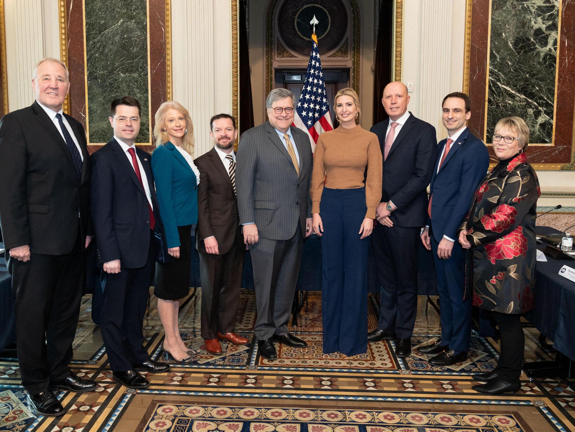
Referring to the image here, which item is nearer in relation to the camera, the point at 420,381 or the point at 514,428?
the point at 514,428

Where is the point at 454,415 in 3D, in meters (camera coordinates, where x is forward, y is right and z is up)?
(2.54, 0.87, -1.04)

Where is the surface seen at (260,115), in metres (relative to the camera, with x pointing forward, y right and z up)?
(9.10, -0.51, 1.88)

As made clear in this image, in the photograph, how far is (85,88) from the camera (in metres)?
5.91

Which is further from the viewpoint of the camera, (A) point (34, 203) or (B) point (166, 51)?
(B) point (166, 51)

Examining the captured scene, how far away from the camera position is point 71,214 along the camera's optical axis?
2.52 metres

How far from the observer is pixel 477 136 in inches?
229

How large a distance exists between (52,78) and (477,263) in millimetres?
2463

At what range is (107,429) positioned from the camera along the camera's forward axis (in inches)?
94.7

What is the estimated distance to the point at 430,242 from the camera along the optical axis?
3271 millimetres

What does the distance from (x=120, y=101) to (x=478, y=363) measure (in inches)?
108

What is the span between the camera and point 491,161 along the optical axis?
588cm

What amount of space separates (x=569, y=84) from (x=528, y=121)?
0.62 m

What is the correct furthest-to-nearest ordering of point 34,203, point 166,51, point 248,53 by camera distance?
point 248,53 > point 166,51 > point 34,203

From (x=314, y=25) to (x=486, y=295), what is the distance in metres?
5.21

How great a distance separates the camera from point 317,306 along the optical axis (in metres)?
4.41

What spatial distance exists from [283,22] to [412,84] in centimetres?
382

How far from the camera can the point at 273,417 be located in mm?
2516

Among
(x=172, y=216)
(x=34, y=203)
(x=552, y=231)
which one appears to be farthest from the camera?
(x=552, y=231)

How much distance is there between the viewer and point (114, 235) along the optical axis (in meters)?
2.65

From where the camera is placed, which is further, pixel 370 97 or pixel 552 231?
pixel 370 97

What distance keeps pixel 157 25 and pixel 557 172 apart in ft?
17.0

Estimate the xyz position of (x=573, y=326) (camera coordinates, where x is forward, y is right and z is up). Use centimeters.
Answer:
(244, 144, -56)
